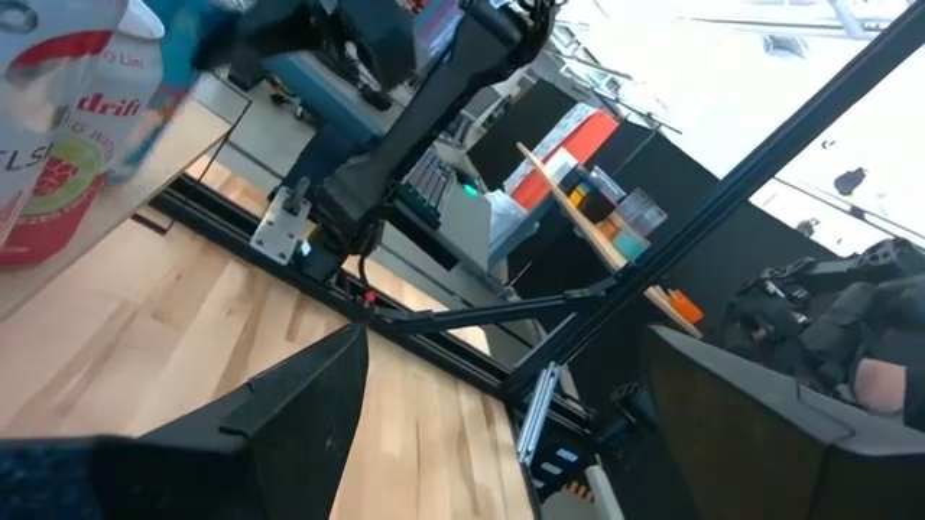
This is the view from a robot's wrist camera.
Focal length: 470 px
If I'm looking through this camera, how far away is the short pink-and-white aluminium beverage can @ (55, 31)? I need it in inches. Roughly is fine.
Approximately 4 inches
What lateral and vertical jog brings the TCP onto the line toward the short pink-and-white aluminium beverage can @ (55, 31)? I need it in inches. Roughly is fine.
Left 4 inches and up 3 inches
